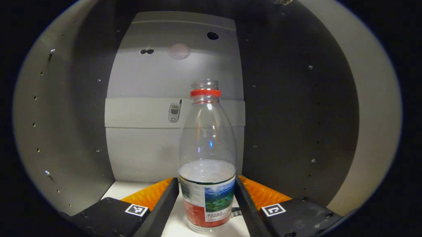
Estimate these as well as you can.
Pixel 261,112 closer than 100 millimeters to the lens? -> no
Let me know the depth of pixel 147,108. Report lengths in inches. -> Approximately 10.2 inches.
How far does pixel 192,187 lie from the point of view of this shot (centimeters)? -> 11.0 centimeters.
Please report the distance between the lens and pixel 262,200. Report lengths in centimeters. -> 8.8 centimeters or so.
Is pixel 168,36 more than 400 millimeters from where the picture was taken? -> no
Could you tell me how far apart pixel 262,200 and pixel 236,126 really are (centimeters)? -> Around 24.4 centimeters, point to point.
